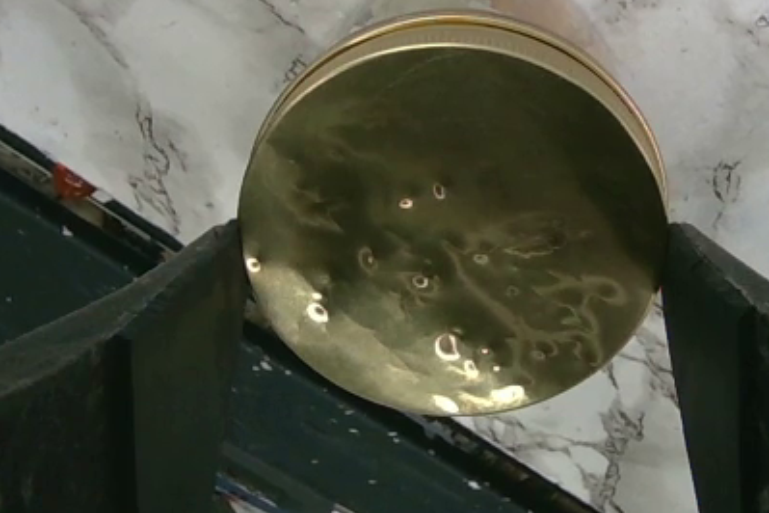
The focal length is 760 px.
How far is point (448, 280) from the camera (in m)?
0.14
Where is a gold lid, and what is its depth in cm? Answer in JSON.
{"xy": [453, 215], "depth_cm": 14.1}
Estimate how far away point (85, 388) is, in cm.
7.9
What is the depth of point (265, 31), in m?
0.20
